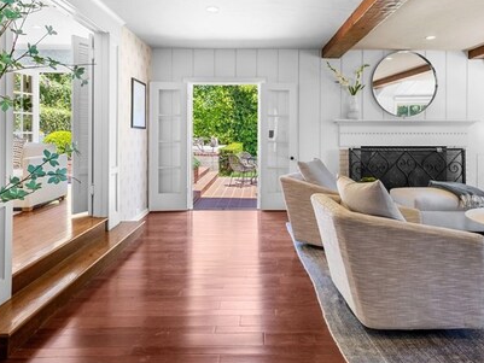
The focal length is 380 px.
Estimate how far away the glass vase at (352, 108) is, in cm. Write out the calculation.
Edge pixels: (353, 95), (353, 119)
Real size ≈ 37.3 cm
Size in the image = 119 - 95 = 24 px
Depth = focal length × real size / size in the image = 380 × 37.3 / 24 = 590.6 cm
